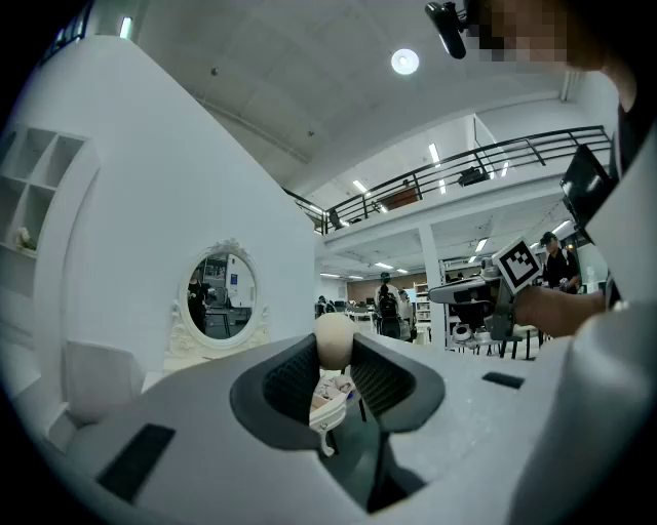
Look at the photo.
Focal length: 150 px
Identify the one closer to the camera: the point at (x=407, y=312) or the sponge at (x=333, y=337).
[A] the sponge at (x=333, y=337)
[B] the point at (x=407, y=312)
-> [A] the sponge at (x=333, y=337)
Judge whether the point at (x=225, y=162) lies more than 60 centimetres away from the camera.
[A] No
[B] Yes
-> [B] Yes
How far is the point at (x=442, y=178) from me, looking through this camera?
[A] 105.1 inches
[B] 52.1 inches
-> [A] 105.1 inches
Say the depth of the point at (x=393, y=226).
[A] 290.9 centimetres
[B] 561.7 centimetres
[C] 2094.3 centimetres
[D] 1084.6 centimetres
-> [A] 290.9 centimetres
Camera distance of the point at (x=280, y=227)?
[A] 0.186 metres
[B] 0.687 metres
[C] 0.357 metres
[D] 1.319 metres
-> [D] 1.319 metres
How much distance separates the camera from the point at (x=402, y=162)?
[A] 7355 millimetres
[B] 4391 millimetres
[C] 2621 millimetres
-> [B] 4391 millimetres
